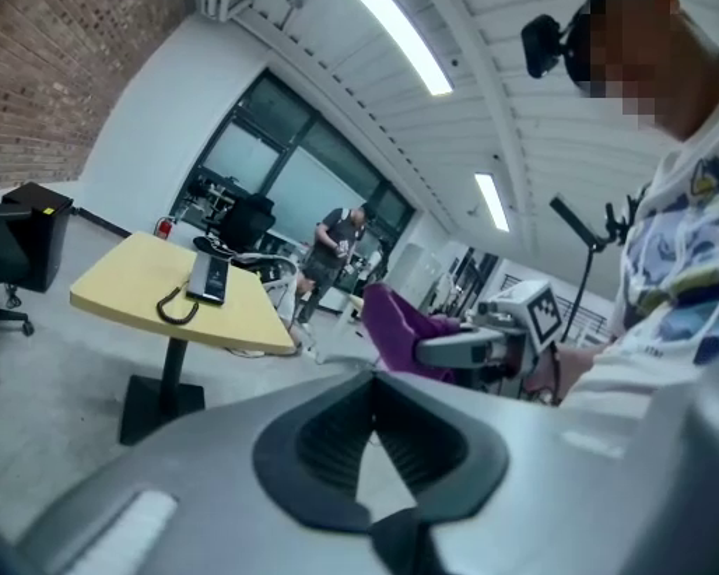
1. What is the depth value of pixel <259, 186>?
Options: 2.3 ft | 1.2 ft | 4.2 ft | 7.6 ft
7.6 ft
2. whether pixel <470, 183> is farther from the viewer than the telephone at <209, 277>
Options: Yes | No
Yes
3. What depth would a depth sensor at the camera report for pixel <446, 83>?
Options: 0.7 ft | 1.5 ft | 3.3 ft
3.3 ft
